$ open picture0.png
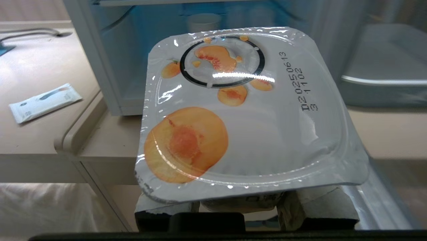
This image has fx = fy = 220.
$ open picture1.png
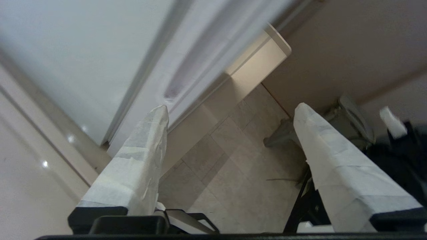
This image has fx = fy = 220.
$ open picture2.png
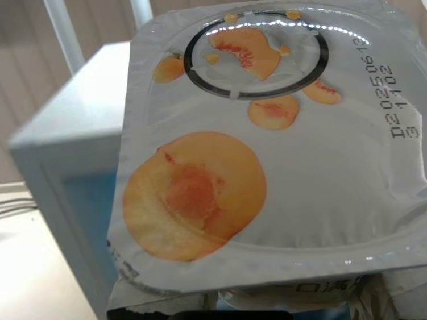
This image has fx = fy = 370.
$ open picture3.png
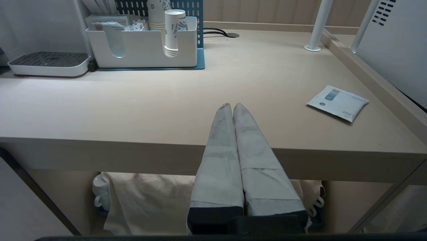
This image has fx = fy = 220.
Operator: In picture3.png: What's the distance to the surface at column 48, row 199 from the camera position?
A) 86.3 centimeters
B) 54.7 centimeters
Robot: B) 54.7 centimeters
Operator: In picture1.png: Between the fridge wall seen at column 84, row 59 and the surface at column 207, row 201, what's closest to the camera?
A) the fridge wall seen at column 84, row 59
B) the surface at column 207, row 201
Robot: A) the fridge wall seen at column 84, row 59
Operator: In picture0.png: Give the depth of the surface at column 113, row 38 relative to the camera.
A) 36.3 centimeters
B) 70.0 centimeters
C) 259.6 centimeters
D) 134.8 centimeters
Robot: A) 36.3 centimeters
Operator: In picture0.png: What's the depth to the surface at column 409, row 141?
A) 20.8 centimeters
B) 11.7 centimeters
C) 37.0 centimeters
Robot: C) 37.0 centimeters
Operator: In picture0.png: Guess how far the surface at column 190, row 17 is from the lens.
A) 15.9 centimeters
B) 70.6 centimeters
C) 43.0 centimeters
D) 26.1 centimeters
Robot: C) 43.0 centimeters
